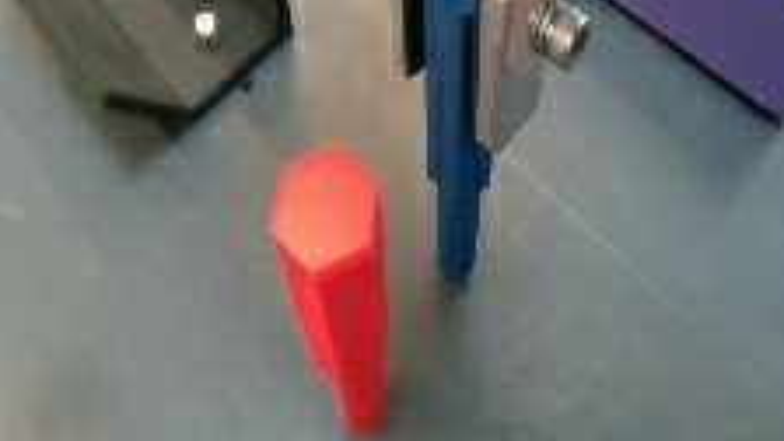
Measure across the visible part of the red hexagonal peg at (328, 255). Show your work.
True size ≈ 5.8 cm
Edges: (323, 149), (335, 386)
Size in pixels = √((335 − 323)² + (386 − 149)²) = 237 px
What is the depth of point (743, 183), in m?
0.236
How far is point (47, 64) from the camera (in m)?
0.253
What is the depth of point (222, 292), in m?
0.209
